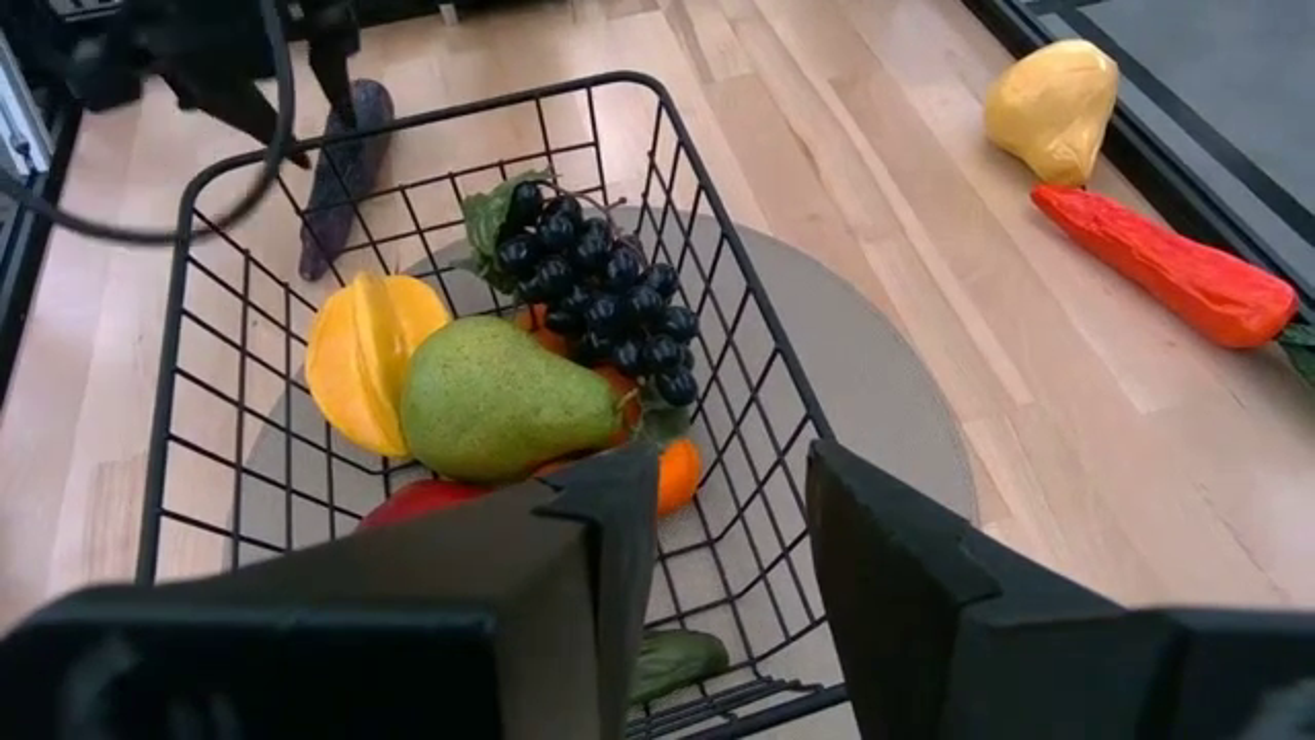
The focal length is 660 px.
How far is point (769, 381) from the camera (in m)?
0.38
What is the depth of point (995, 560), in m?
0.07
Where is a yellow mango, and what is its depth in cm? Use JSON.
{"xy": [364, 354], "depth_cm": 31.4}
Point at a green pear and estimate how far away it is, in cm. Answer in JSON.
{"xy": [504, 401], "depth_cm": 28.6}
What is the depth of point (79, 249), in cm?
46.4
